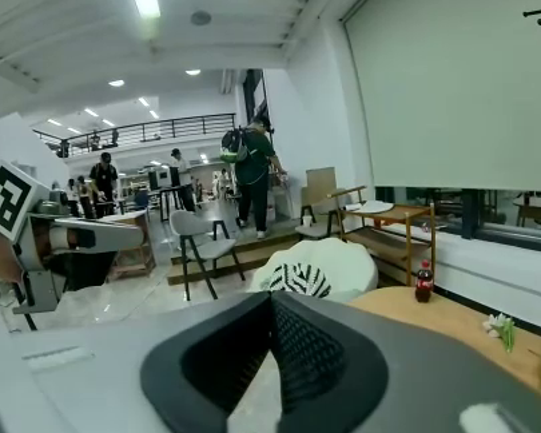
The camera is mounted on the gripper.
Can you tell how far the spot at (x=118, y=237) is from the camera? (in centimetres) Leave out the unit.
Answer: 21.6
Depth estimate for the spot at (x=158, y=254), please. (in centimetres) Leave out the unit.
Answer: 281.8
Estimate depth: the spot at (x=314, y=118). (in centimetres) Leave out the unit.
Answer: 217.9
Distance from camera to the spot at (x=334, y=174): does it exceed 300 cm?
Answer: Nope
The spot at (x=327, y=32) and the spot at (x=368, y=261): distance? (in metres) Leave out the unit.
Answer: 2.103
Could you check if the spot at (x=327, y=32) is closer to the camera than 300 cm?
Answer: Yep
